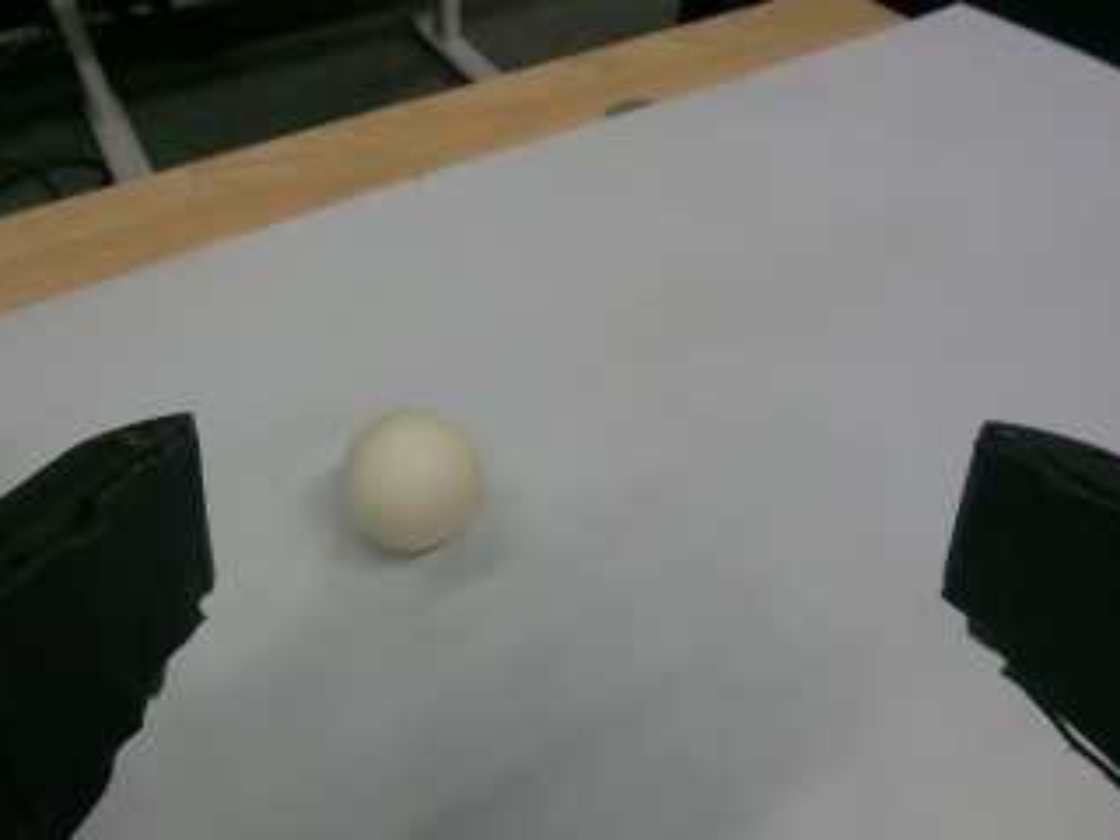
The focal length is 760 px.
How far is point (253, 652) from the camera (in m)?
0.20
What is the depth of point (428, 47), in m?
1.73
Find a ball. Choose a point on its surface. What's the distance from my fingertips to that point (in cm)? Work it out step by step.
Where the fingertips would meet: pixel (572, 471), depth ≈ 11.4 cm
Ball: pixel (411, 477), depth ≈ 20.2 cm
Forward = object depth - fingertip depth = 20.2 - 11.4 = 8.8 cm
Right of the fingertips ≈ -3.5 cm
Down from the fingertips ≈ 0.8 cm
Straight-line distance = √(forward² + right² + down²) = √(8.8² + (-3.5)² + 0.8²) = 9.5 cm
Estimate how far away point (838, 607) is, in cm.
21.8
